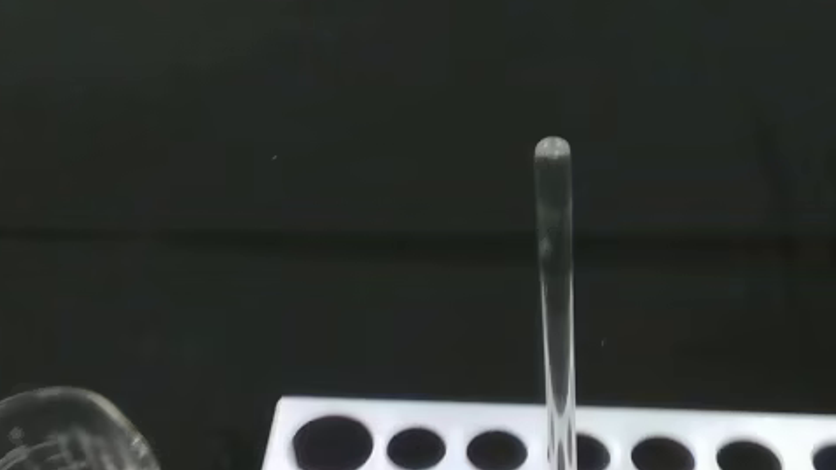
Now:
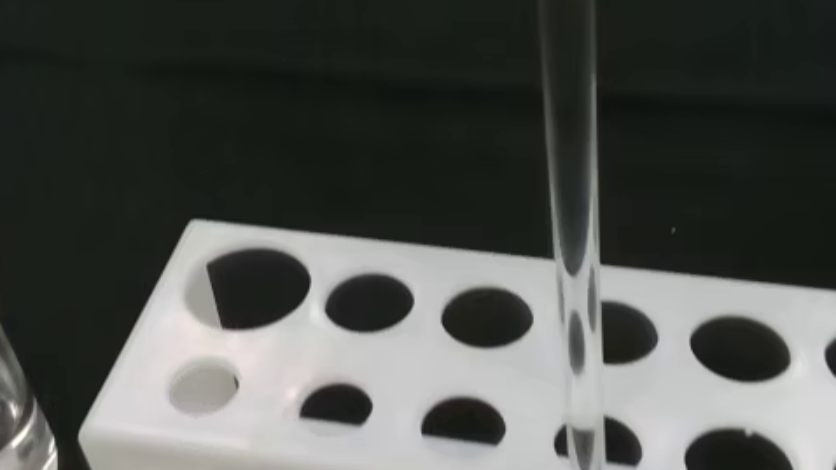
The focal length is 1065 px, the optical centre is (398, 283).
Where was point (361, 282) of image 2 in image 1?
[407, 432]
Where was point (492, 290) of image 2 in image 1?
[497, 432]
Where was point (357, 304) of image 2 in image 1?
[404, 449]
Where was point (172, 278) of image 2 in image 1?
[276, 443]
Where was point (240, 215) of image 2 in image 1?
[274, 358]
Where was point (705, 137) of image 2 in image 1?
[620, 261]
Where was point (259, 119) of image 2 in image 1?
[274, 274]
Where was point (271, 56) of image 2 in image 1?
[273, 217]
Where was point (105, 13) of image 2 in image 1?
[129, 188]
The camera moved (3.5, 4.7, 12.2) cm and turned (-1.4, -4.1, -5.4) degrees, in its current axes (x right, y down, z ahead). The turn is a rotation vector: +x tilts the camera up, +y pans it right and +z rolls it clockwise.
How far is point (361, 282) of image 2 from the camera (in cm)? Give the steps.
In image 1: (407, 432)
Lens distortion: small
Without the rotation = (407, 432) rotated by (1.4, 4.1, 5.4) degrees = (470, 410)
Parallax in y = 410 - 282 = 128 px
Pixels from centre = 410 - 283 = 127 px
Depth = (focal length * move down - pixels from centre * move ahead) / parallax = (1065 * 4.7 - 127 * 12.2) / 128 = (5005.5 - 1549.4) / 128 = 3456.1 / 128 = 27.0 cm
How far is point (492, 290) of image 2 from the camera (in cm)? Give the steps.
In image 1: (497, 432)
Lens distortion: small
Without the rotation = (497, 432) rotated by (1.4, 4.1, 5.4) degrees = (561, 419)
Parallax in y = 419 - 290 = 129 px
Pixels from centre = 419 - 283 = 136 px
Depth = (focal length * move down - pixels from centre * move ahead) / parallax = (1065 * 4.7 - 136 * 12.2) / 129 = (5005.5 - 1659.2) / 129 = 3346.3 / 129 = 25.9 cm
